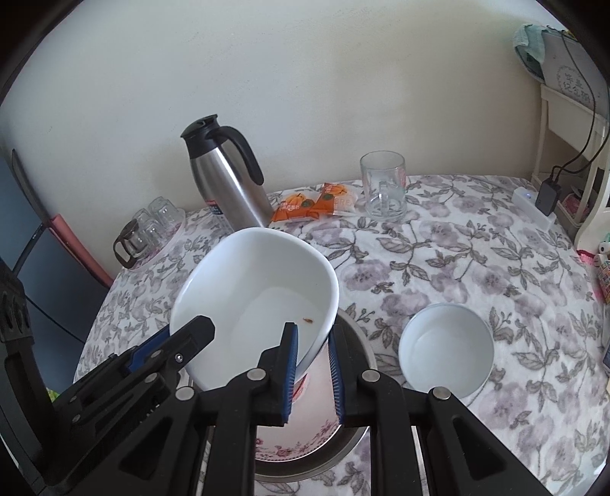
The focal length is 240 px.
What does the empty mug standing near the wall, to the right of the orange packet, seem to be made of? It seems to be made of clear glass.
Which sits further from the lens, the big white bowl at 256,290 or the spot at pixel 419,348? The spot at pixel 419,348.
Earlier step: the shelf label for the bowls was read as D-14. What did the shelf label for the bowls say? The shelf label for the bowls said D-14.
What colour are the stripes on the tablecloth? It has no stripes; it's floral.
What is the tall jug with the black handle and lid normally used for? It is normally used for keeping drinks such as coffee or tea hot and pouring them.
